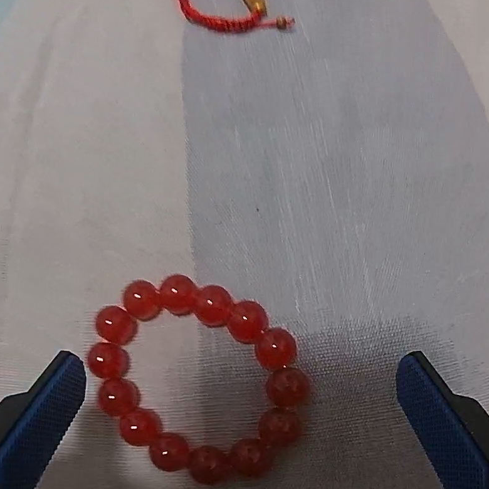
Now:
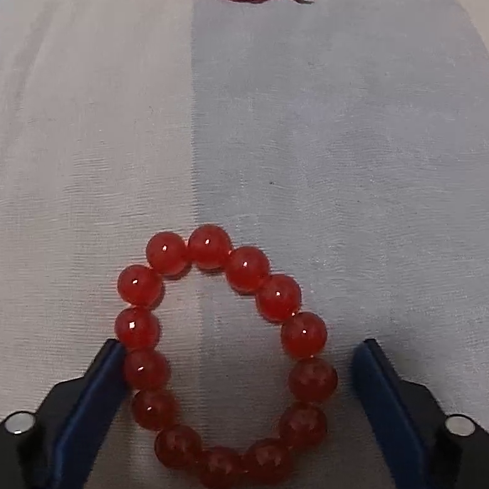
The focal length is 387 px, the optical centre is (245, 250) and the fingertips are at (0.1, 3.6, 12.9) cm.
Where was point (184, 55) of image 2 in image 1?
[175, 91]
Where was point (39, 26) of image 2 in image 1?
[40, 62]
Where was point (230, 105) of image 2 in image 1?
[219, 138]
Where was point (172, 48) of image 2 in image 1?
[164, 84]
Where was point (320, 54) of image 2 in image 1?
[302, 82]
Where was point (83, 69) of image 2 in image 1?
[84, 106]
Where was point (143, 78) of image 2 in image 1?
[139, 115]
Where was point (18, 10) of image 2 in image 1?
[18, 45]
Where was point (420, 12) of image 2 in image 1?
[399, 30]
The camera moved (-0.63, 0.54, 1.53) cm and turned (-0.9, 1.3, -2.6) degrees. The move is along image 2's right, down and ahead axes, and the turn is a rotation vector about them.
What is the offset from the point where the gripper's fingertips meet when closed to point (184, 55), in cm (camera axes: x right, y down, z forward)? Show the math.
Same point in image 1: (175, 91)
Lens distortion: too large to triangulate
Depth ≈ 15.0 cm
Right of the camera ≈ -2.6 cm
Down from the camera ≈ -8.4 cm
From the fingertips = (right, down, depth) − fingertips = (-2.6, -8.4, 15.0) − (0.1, 3.6, 12.9) = (-2.7, -12.0, 2.1) cm
Between the fingers? no
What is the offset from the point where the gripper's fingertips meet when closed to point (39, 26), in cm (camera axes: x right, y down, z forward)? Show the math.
Same point in image 1: (40, 62)
Lens distortion: too large to triangulate
Depth ≈ 17.0 cm
Right of the camera ≈ -11.7 cm
Down from the camera ≈ -12.7 cm
From the fingertips = (right, down, depth) − fingertips = (-11.7, -12.7, 17.0) − (0.1, 3.6, 12.9) = (-11.8, -16.3, 4.1) cm
Between the fingers? no
